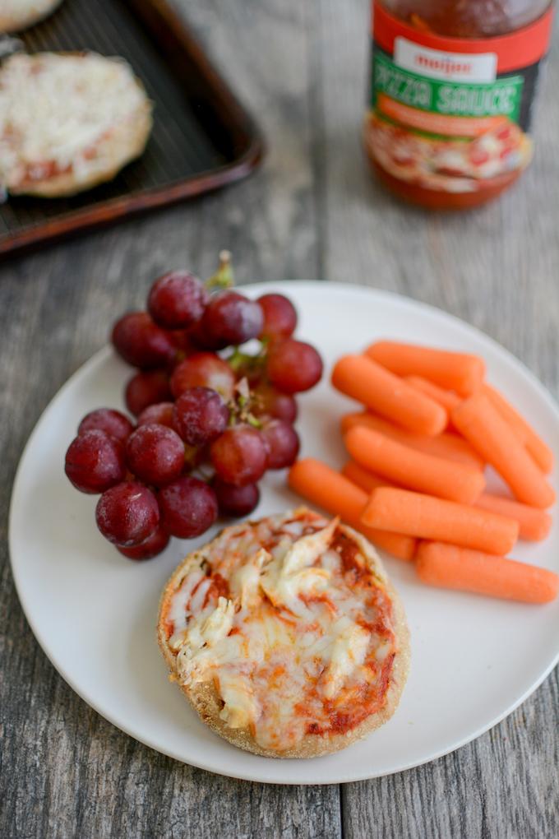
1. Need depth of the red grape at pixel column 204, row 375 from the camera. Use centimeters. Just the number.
47.8
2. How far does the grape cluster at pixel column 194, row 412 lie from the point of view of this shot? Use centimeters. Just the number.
46.0
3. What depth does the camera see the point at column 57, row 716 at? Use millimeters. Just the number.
455
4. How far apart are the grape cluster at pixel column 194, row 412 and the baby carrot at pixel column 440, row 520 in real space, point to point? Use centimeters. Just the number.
9.8
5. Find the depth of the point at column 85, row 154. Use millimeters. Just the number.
607
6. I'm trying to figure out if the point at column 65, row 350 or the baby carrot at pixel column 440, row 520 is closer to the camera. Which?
baby carrot at pixel column 440, row 520
